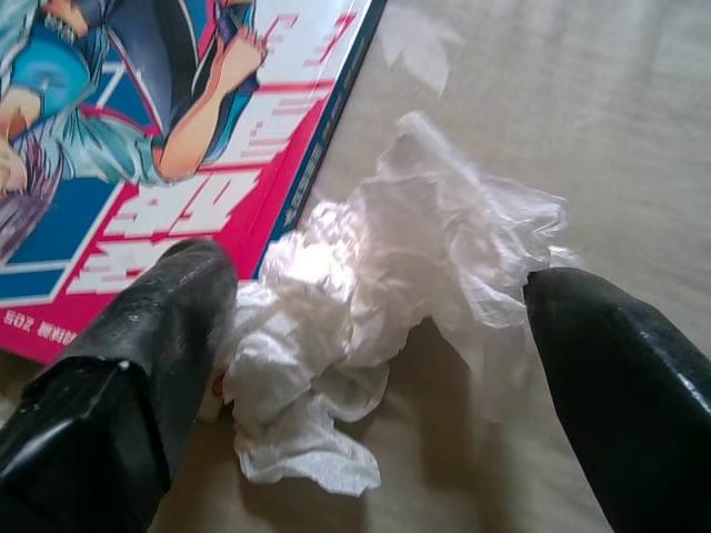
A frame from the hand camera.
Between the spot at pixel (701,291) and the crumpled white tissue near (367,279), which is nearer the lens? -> The crumpled white tissue near (367,279)
